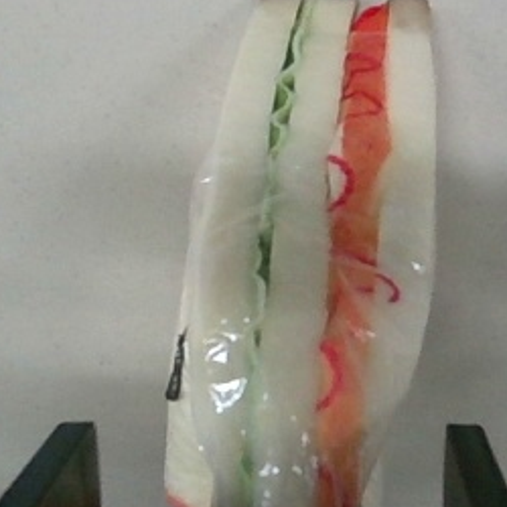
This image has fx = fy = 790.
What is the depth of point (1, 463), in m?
0.24
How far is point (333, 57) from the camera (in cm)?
19.4
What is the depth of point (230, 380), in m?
0.14
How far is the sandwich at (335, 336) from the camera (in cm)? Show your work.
Real span ≈ 4.9 cm
Edges: (180, 316), (421, 347)
Apparent span = √((421 - 180)² + (347 - 316)²) = 243 px
Distance = focal length · real span / apparent span = 790 · 4.9 / 243 = 15.9 cm
